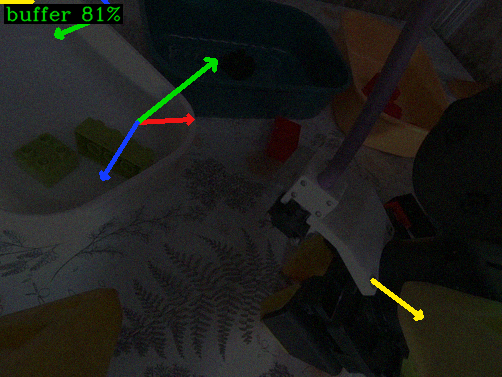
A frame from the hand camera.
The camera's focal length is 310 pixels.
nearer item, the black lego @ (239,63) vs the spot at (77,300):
spot at (77,300)
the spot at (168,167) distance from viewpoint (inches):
9.1
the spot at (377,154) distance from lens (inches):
16.6
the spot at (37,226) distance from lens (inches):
7.1
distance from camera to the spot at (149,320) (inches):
8.9
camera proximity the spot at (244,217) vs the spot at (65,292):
spot at (65,292)
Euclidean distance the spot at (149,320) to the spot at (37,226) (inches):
4.0
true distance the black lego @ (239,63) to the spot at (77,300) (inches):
13.9
